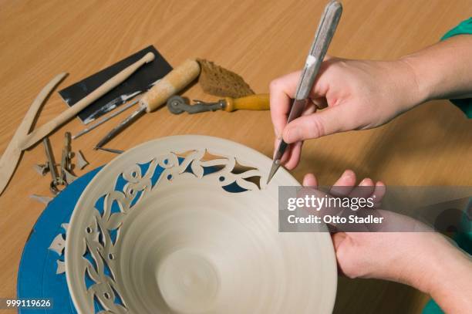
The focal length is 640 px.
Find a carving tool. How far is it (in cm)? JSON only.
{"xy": [84, 102], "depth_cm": 67.5}
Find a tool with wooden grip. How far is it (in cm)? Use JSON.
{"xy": [159, 95], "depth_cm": 68.3}
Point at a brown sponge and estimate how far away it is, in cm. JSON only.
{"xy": [221, 81], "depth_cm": 69.6}
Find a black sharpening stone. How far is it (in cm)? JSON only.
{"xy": [121, 89], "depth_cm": 69.8}
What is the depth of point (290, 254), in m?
0.558
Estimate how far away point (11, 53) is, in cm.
69.4
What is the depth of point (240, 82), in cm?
70.7
